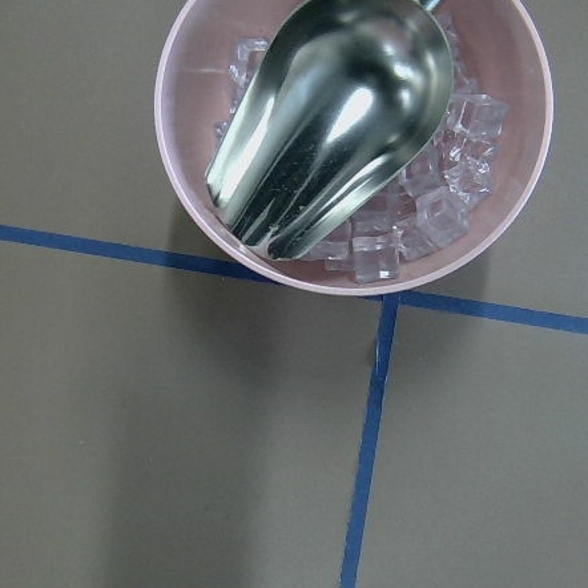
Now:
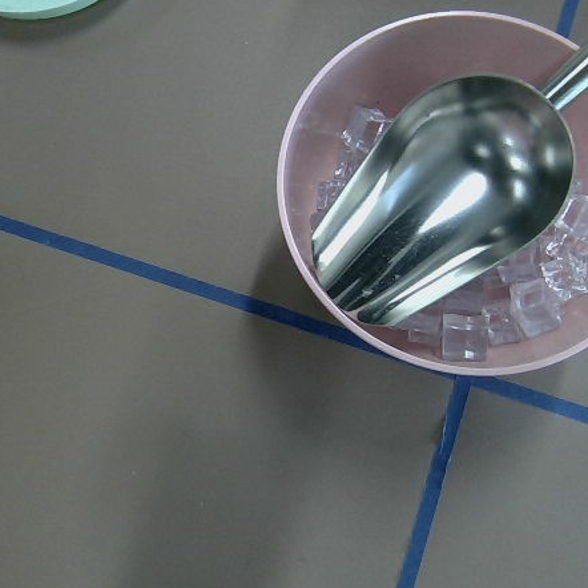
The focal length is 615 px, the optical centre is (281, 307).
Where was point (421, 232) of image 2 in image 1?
[318, 159]
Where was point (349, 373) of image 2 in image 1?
[277, 311]
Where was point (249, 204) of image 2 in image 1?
[152, 157]
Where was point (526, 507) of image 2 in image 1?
[466, 412]
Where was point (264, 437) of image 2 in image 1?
[203, 386]
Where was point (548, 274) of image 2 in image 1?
[453, 181]
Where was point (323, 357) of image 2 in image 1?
[250, 299]
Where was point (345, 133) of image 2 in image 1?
[231, 68]
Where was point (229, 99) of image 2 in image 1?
[115, 51]
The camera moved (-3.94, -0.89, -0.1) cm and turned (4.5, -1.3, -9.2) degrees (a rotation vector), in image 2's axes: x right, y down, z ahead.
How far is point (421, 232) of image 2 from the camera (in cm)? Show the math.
Same point in image 1: (318, 159)
Lens distortion: small
Without the rotation = (318, 159) rotated by (-4.5, 1.3, 9.2) degrees = (350, 218)
Shift in x = 350 - 421 = -71 px
Pixels from centre = 350 - 281 = 69 px
Depth = (focal length × move right - pixels from centre × move ahead) / shift = (615 × (-3.94) - 69 × (-0.1)) / (-71) = (-2423.1 - (-6.9)) / (-71) = -2416.2 / (-71) = 34.0 cm
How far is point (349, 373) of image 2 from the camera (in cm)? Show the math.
Same point in image 1: (277, 311)
Lens distortion: small
Without the rotation = (277, 311) rotated by (-4.5, 1.3, 9.2) degrees = (286, 360)
Shift in x = 286 - 349 = -63 px
Pixels from centre = 286 - 281 = 5 px
Depth = (focal length × move right - pixels from centre × move ahead) / shift = (615 × (-3.94) - 5 × (-0.1)) / (-63) = (-2423.1 - (-0.5)) / (-63) = -2422.6 / (-63) = 38.5 cm
